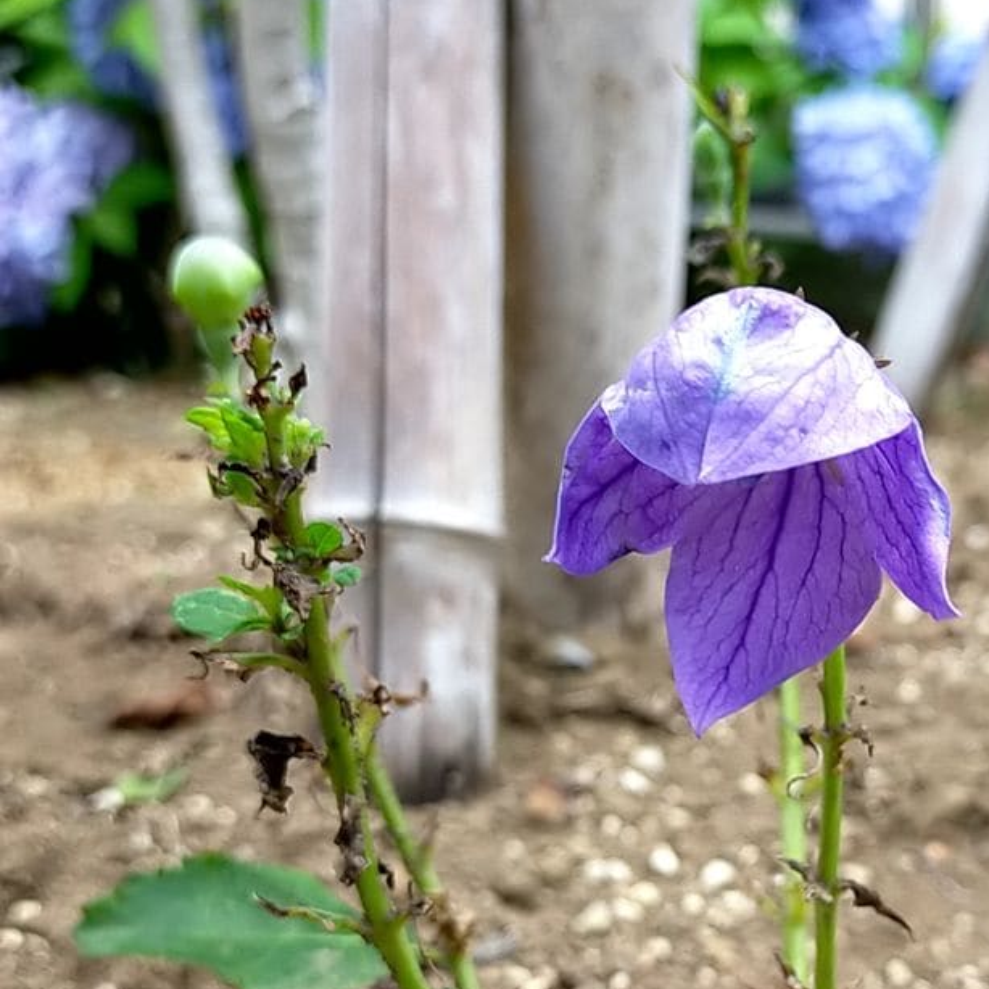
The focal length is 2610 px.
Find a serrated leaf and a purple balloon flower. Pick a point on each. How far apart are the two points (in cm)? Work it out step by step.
Serrated leaf: pixel (234, 930), depth: about 40.8 cm
Purple balloon flower: pixel (756, 492), depth: about 33.9 cm
Gap across the image: about 10.2 cm
Depth gap = 40.8 - 33.9 = 6.9 cm
Distance = sqrt(gap across the image^2 + depth gap^2) = sqrt(10.2^2 + 6.9^2) = 12.3 cm
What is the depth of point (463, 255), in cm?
56.8
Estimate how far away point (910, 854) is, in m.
0.608
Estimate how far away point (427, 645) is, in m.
0.577
